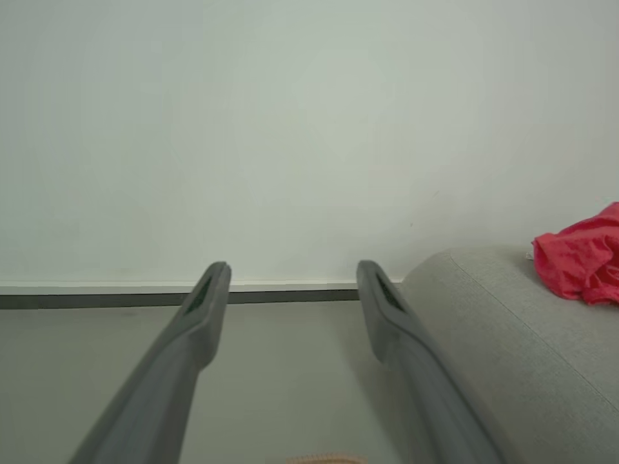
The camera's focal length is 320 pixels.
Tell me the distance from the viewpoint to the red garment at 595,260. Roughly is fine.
About 0.46 m
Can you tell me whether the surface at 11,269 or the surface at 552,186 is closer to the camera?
The surface at 11,269
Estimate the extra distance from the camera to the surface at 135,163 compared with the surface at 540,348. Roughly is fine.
About 0.12 m
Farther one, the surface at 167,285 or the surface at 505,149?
The surface at 505,149
